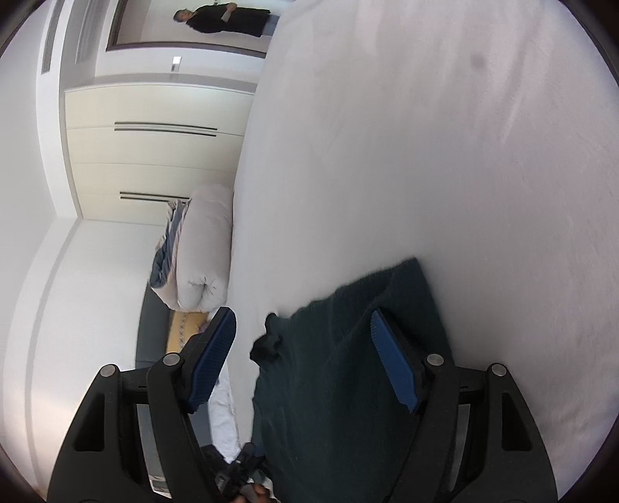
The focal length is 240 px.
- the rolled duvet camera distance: 3.7 feet
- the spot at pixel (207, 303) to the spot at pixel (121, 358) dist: 3.6 feet
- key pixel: Not in view
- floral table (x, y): Not in the image
